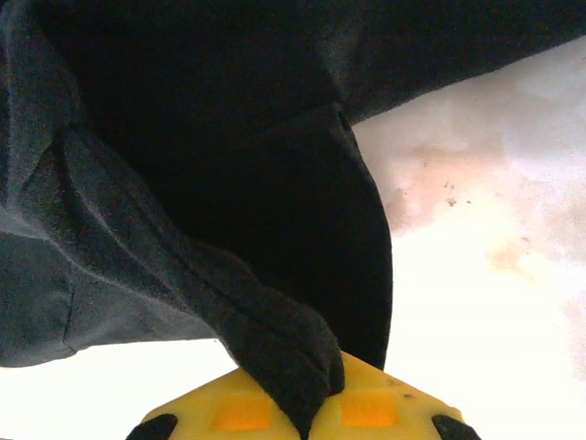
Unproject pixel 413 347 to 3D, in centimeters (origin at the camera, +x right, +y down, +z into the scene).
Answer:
(5.2, 5.5, 17.1)

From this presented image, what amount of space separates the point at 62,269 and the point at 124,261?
111 millimetres

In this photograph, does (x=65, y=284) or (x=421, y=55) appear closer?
(x=421, y=55)

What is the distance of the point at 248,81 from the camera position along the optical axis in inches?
5.55

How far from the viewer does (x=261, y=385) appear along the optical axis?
0.072 metres

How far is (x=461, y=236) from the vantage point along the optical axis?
14.8 centimetres

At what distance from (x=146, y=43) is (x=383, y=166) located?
9.8cm

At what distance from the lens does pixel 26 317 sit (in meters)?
0.200

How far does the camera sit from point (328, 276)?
150mm

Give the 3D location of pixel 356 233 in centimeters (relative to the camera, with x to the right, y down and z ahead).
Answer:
(2.4, 0.5, 14.6)

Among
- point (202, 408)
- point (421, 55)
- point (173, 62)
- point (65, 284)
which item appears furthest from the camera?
point (65, 284)

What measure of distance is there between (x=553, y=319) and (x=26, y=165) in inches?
7.16

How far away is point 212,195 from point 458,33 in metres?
0.101

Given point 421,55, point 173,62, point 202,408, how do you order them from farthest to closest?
point 173,62 > point 421,55 > point 202,408

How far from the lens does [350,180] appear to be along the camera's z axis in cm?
14.3

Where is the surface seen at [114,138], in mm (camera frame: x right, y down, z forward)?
(-70, -32, 157)

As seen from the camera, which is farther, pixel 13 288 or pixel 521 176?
pixel 13 288

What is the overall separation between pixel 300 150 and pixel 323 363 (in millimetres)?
84

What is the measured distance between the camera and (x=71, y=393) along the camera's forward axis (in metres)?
0.255

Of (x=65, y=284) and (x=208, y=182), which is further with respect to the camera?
(x=65, y=284)

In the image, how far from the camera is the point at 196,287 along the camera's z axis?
0.280 ft

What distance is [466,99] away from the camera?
13.1 cm

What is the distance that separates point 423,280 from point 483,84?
76 mm
